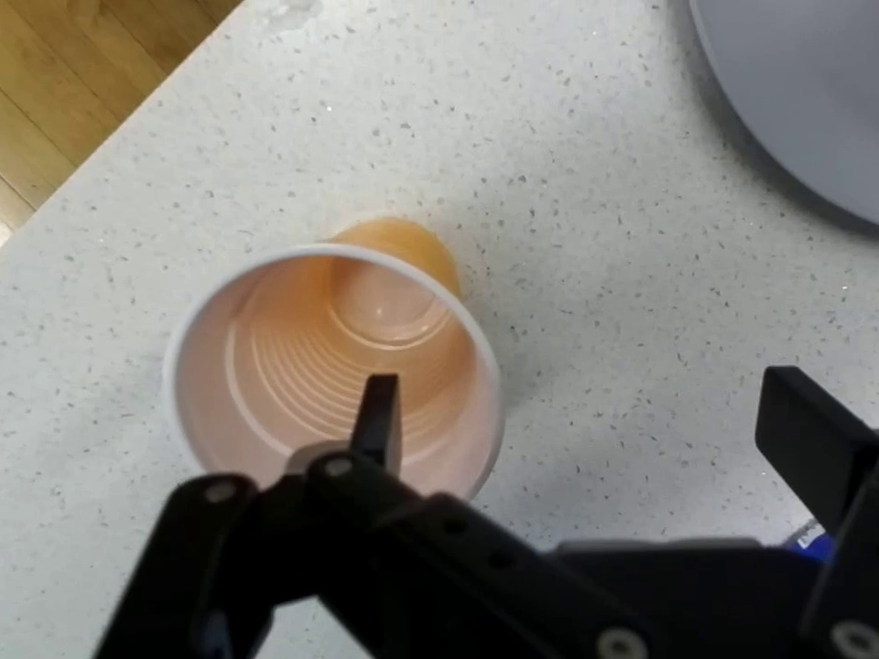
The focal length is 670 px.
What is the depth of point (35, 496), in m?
0.338
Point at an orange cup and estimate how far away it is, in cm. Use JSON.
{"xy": [341, 312], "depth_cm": 29.6}
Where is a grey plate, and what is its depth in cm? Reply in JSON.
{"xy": [877, 88], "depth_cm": 25.4}
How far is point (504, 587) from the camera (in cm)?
7.9
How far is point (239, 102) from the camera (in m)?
0.267
